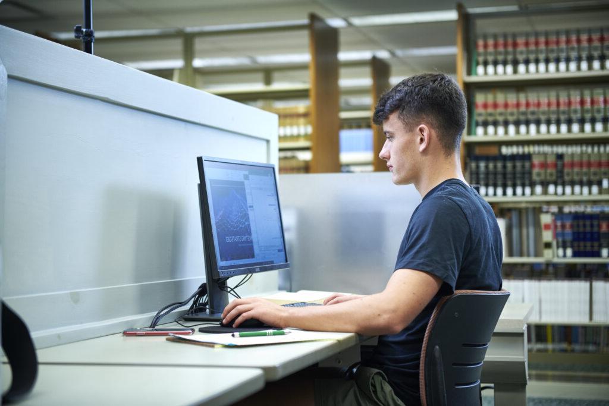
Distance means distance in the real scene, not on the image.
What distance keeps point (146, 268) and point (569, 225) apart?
370 cm

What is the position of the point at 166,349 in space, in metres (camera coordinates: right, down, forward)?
(-0.26, 0.27, 1.22)

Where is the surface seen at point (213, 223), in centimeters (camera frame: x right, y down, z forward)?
(-22, 5, 158)

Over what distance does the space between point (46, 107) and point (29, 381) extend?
633 mm

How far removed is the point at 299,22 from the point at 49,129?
495 cm

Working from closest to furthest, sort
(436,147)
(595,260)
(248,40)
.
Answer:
1. (436,147)
2. (595,260)
3. (248,40)

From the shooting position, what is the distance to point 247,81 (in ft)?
27.3

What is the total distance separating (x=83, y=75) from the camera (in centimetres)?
140

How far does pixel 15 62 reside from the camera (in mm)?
1224

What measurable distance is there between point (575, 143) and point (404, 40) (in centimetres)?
237

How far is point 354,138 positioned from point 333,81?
144 cm

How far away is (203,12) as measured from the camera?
5.77m

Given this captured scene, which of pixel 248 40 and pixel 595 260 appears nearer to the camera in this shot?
pixel 595 260

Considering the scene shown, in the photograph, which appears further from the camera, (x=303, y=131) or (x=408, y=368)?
(x=303, y=131)

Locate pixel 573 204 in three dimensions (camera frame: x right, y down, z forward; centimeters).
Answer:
(200, 1, 487)

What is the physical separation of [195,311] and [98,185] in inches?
17.4

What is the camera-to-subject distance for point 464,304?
1345mm

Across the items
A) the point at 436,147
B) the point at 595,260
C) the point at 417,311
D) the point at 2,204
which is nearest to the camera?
the point at 2,204

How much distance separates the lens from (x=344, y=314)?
1376 mm

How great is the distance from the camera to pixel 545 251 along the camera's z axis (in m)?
4.58

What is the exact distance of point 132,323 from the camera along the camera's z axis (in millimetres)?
1527

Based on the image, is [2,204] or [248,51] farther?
[248,51]

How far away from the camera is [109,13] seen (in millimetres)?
5875
